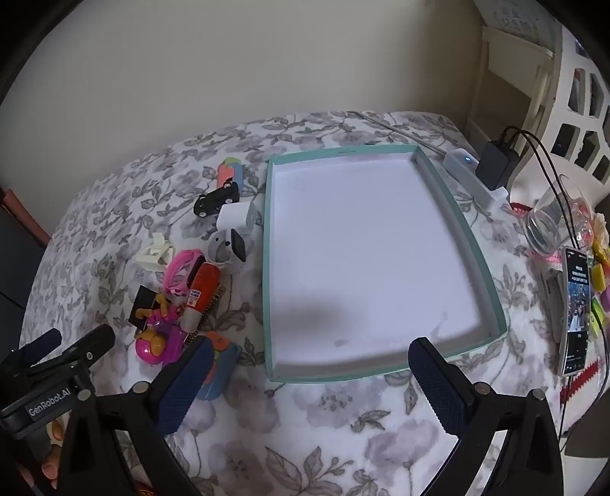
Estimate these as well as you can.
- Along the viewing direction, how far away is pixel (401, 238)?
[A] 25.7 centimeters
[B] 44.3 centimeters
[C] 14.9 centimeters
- [A]
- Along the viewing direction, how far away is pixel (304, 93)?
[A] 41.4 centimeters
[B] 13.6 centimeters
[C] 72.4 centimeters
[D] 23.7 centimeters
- [A]
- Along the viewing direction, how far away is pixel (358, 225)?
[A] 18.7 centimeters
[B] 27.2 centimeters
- [B]
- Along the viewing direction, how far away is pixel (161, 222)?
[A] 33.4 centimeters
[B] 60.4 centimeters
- [A]
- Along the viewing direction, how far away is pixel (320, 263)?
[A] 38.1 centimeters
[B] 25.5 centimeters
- [B]
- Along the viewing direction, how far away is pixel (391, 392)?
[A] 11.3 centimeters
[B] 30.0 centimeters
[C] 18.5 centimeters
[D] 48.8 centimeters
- [C]
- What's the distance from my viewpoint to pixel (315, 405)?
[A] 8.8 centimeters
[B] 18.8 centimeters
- [B]
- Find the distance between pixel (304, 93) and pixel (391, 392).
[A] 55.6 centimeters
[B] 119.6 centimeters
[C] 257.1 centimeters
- [A]
